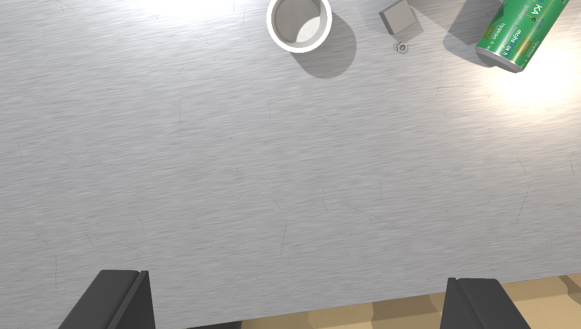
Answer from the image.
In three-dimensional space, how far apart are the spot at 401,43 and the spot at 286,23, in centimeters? 12.3
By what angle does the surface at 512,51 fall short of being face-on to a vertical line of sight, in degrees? 8
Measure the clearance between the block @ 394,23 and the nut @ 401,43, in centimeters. 1.3
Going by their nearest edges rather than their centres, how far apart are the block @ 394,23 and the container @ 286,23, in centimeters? 5.7
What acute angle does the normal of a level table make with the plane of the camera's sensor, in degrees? 72
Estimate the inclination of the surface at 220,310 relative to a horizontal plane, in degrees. 0
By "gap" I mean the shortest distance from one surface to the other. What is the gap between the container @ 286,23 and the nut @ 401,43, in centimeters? 8.3
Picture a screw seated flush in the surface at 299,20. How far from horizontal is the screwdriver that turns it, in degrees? 90
